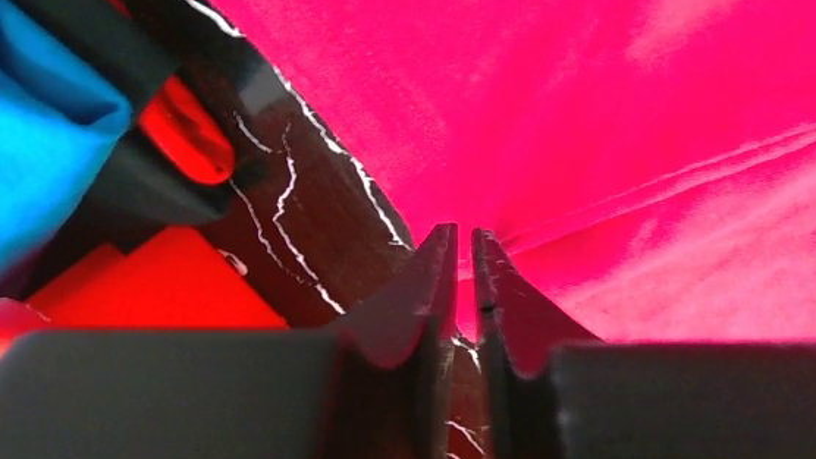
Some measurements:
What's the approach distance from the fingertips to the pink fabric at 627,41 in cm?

2.7 cm

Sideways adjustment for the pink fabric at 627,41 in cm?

3.8 cm right

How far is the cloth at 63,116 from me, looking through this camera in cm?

15.0 cm

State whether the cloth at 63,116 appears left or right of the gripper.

left

